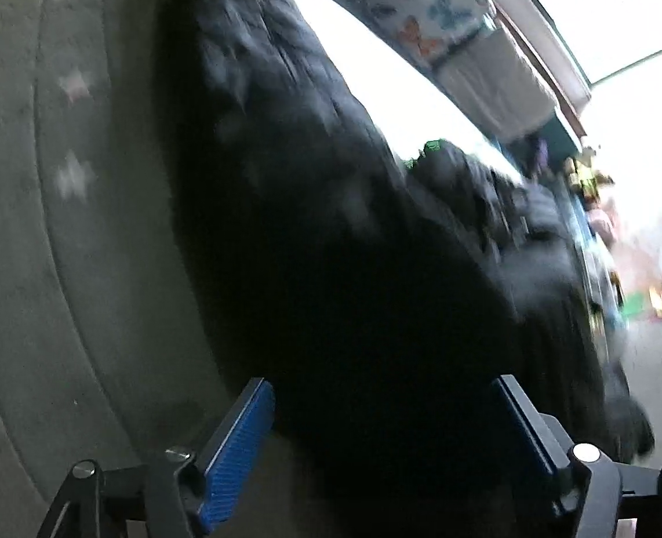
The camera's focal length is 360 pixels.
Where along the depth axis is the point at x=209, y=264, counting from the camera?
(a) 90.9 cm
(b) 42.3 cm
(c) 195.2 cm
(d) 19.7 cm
(d)
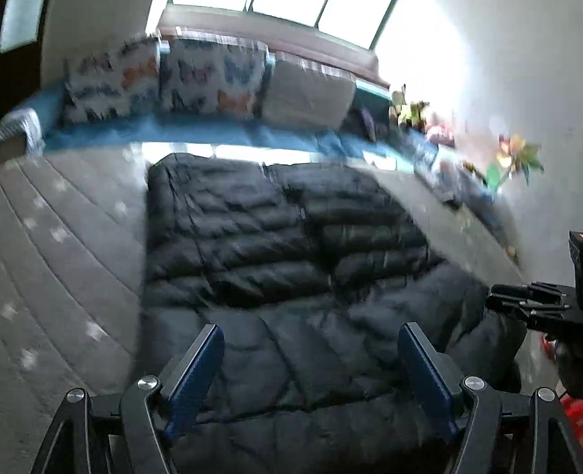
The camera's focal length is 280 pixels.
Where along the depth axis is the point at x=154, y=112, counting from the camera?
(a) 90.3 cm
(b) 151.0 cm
(b)
